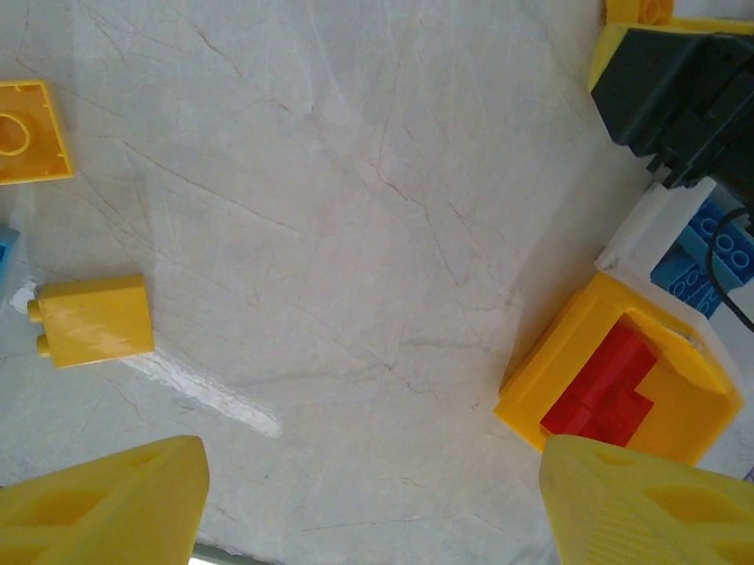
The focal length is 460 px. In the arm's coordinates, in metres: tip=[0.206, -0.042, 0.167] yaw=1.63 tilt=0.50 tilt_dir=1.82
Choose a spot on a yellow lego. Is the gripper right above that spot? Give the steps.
Yellow lego: pixel (96, 320)
Going straight down, the gripper lands at: (217, 258)
Error right in the image: about -0.053 m
Error up in the image: about -0.015 m
Image right, in the arm's axes = (cos(yaw), sin(yaw)) = (cos(1.63), sin(1.63)) = (-0.059, 0.998)
Image up, in the arm's axes = (-sin(yaw), cos(yaw)) = (-0.998, -0.059)
Move = error right * image right + error up * image up = -0.053 * (-0.059, 0.998) + (-0.015) * (-0.998, -0.059) = (0.018, -0.052) m
Target = tip + move = (0.206, -0.042) + (0.018, -0.052) = (0.224, -0.094) m
Length of the move = sqrt(0.018^2 + (-0.052)^2) = 0.055 m
Lined up (within 0.02 m)? 0.055 >= 0.02, so no
